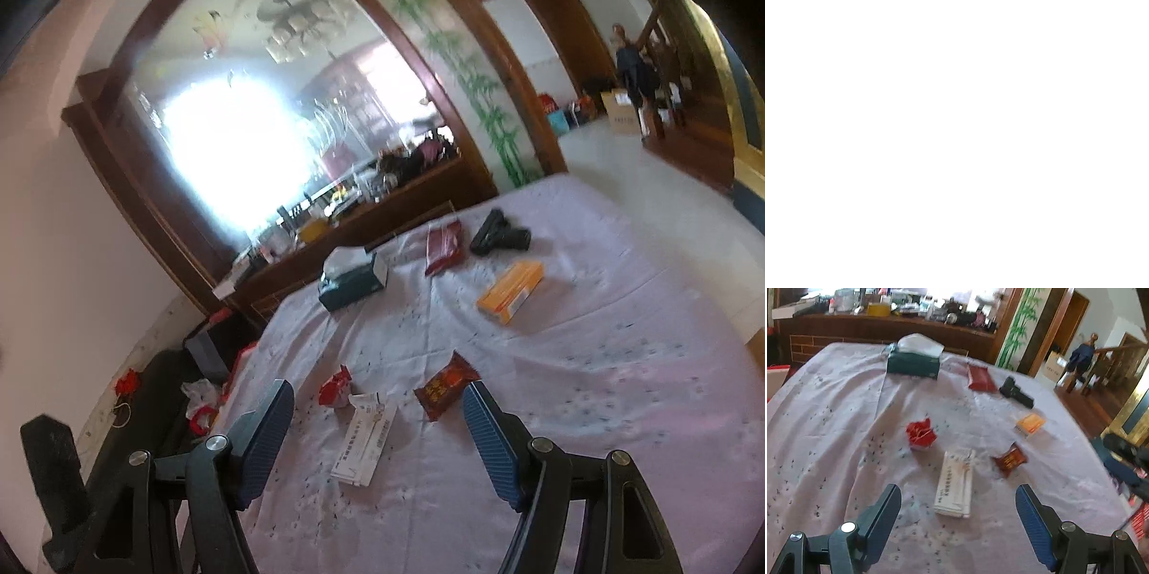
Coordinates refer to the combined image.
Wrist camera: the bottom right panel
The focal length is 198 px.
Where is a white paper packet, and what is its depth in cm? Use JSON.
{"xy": [955, 483], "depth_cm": 29.6}
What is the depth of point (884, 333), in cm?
72.2
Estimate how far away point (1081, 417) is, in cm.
238.5
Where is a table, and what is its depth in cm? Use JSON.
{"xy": [838, 414], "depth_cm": 34.3}
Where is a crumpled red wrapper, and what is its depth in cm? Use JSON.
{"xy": [921, 432], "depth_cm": 32.2}
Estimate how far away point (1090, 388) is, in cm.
273.5
